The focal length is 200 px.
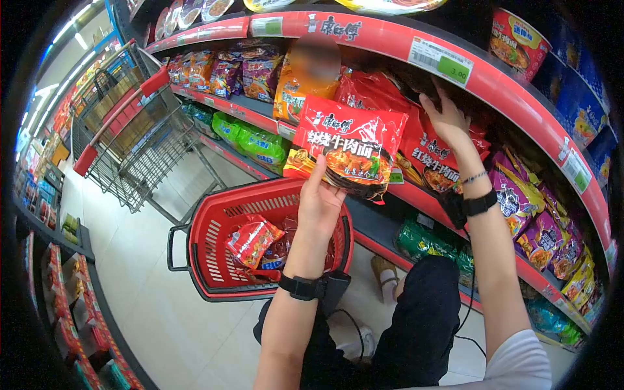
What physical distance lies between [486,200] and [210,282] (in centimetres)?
64.3

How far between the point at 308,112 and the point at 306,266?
0.247m

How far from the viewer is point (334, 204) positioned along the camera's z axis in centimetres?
34.1

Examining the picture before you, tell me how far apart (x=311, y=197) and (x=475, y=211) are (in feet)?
0.834

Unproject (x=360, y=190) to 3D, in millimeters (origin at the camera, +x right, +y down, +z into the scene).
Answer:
(64, -7, 305)

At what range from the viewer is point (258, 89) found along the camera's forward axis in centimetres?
51.8

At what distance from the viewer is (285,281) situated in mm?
280

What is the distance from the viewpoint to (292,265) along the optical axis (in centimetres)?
28.8

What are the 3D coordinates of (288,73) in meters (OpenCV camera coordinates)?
(-0.078, -0.306, 0.433)

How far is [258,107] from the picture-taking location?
531mm

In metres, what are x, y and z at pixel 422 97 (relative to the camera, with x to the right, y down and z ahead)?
(0.180, -0.169, 0.285)

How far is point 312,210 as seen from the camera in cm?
29.6

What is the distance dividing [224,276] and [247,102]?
1.814ft

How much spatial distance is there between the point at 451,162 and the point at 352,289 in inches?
23.55

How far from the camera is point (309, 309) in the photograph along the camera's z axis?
0.910ft

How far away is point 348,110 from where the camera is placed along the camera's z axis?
11.72 inches

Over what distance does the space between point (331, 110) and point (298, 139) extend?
0.076m

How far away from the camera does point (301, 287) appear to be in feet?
0.900
